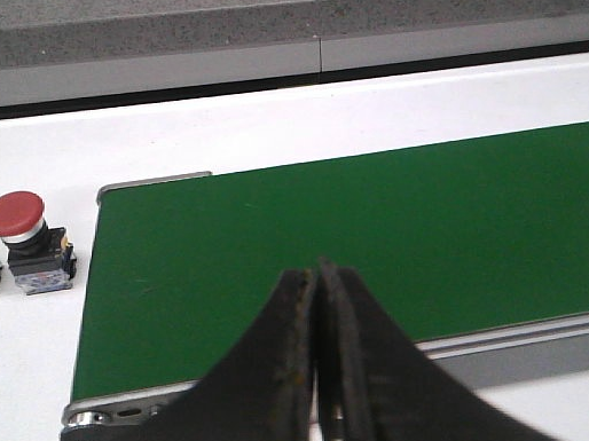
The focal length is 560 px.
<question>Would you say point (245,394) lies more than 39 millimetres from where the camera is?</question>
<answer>yes</answer>
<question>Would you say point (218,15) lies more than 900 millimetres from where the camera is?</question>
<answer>no</answer>
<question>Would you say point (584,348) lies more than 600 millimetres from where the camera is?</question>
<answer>no</answer>
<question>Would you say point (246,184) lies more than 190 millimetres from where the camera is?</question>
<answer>yes</answer>
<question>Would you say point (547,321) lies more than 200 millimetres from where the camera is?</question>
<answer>yes</answer>
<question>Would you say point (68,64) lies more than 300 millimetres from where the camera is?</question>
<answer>yes</answer>
